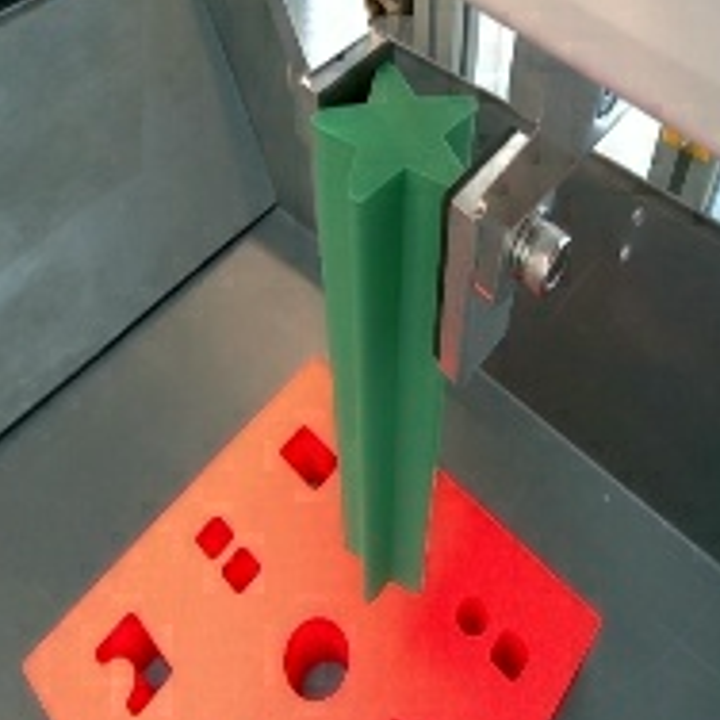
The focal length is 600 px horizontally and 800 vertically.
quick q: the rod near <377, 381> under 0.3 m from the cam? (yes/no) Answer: yes
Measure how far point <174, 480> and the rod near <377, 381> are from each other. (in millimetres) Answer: 329 mm
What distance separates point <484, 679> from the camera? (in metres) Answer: 0.307 m
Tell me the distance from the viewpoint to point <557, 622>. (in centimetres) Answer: 32.0 cm
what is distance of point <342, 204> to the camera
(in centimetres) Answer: 13.0 cm
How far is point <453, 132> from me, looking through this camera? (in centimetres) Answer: 12.6 cm
